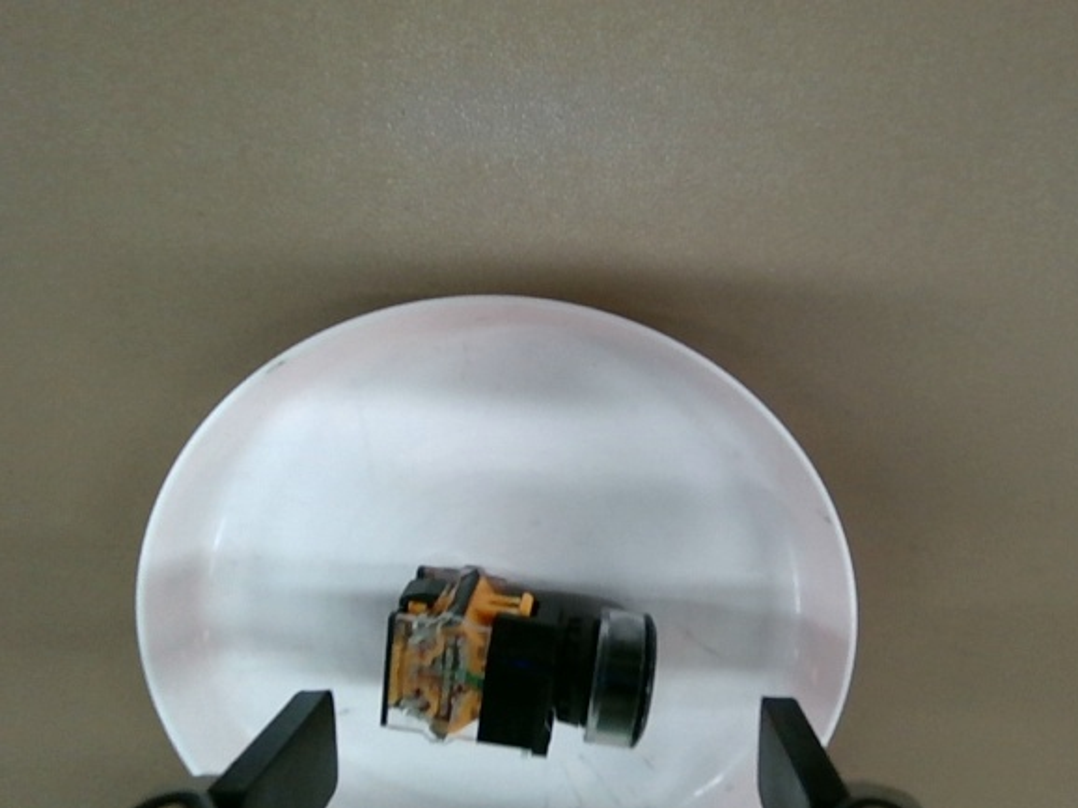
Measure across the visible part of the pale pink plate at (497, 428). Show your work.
Actual size ~ 18.1 cm
Edges: (137, 596), (855, 596)
Size in the image = 855 - 137 = 718 px
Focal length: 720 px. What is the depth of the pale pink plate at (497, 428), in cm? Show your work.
Depth = focal length * actual size / size in the image = 720 * 18.1 / 718 = 18.2 cm
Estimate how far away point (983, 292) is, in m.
0.18
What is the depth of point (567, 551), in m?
0.20
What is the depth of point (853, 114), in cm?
17.0
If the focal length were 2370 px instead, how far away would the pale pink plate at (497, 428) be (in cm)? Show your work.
Depth = focal length * actual size / size in the image = 2370 * 18.1 / 718 = 59.7 cm
